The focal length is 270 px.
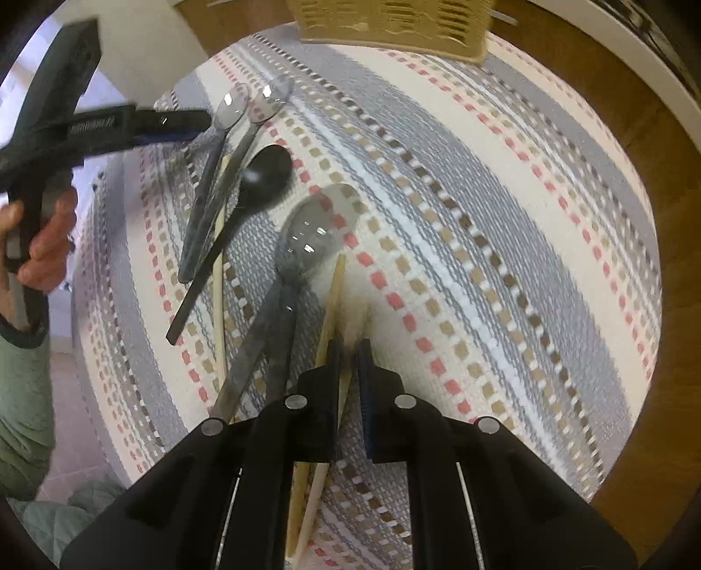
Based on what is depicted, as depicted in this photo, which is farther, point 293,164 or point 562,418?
point 293,164

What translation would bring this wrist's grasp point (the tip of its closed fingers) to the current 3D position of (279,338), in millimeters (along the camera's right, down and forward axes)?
(-37, -9, 6)

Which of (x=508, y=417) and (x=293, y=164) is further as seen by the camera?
(x=293, y=164)

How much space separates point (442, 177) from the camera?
0.462 ft

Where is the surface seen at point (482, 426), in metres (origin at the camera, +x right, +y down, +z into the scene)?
(0.040, 0.043, 0.067)

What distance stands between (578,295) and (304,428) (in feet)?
0.517

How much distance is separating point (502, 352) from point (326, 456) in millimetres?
100

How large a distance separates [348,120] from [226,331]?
15.6 centimetres

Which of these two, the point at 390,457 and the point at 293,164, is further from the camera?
the point at 293,164

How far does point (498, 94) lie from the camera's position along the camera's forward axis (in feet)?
0.481

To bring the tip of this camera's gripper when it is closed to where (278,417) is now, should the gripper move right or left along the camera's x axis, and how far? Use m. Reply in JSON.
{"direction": "left", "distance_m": 0.022}

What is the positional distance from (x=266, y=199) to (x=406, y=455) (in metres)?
0.141

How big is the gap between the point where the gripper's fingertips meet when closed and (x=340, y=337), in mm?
12

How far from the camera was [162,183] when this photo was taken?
18.1cm

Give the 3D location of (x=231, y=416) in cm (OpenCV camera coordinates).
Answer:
(-6.8, 7.5, 13.2)

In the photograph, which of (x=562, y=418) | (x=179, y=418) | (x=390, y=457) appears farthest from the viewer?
(x=179, y=418)

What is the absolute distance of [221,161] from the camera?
6.72 inches

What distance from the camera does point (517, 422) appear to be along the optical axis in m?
0.110

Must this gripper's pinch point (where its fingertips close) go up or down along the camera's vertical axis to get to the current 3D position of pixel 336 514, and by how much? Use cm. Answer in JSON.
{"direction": "down", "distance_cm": 9.6}

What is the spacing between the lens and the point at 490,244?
0.130 metres

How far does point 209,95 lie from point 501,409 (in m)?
0.350

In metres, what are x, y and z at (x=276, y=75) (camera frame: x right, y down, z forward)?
(-0.066, -0.192, 0.185)

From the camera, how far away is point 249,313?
0.471 ft

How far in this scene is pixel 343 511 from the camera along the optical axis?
11.4cm

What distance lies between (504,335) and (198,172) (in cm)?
23.3

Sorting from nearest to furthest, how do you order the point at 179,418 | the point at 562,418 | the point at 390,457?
the point at 390,457 → the point at 562,418 → the point at 179,418

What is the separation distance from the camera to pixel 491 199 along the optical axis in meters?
0.134
